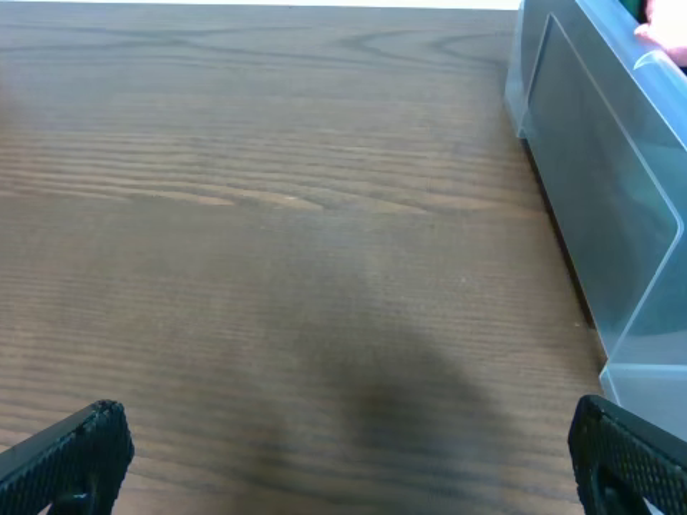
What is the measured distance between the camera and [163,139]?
370mm

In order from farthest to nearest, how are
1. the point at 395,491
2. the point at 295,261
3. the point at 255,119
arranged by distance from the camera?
the point at 255,119 > the point at 295,261 > the point at 395,491

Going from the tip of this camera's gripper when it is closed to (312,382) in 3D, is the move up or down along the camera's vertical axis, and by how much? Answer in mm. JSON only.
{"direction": "down", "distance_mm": 28}

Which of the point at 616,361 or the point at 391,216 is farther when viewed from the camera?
the point at 391,216

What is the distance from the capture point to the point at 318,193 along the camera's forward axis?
1.066 feet

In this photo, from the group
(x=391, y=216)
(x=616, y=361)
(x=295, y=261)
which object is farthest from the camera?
(x=391, y=216)

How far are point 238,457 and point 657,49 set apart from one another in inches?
9.36

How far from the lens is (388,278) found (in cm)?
27.5

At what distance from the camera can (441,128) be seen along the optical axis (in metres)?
0.376

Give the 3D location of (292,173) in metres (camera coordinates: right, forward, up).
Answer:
(-0.037, 0.339, 0.061)

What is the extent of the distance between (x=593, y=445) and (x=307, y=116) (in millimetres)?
346

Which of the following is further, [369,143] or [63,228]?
[369,143]

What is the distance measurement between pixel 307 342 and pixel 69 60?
412mm

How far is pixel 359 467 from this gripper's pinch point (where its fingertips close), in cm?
12.5

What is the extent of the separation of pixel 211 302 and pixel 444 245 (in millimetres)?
145

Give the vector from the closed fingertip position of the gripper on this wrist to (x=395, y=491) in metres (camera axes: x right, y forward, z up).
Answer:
(0.024, 0.103, -0.066)

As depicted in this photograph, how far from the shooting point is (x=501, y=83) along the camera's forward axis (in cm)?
42.2

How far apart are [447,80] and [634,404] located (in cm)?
31.3

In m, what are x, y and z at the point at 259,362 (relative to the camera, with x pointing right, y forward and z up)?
(-0.043, 0.239, -0.054)

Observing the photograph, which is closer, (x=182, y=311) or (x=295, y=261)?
(x=182, y=311)

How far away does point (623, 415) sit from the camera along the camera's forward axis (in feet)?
0.269

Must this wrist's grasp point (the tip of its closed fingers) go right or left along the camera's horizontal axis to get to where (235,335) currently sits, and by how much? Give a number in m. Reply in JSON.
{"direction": "left", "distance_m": 0.056}

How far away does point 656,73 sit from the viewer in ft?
0.550

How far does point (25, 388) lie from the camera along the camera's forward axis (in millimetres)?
230

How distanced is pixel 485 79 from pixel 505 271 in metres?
0.229

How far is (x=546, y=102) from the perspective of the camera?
291 millimetres

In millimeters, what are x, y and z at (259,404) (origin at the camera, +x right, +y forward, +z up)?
(-41, 225, -71)
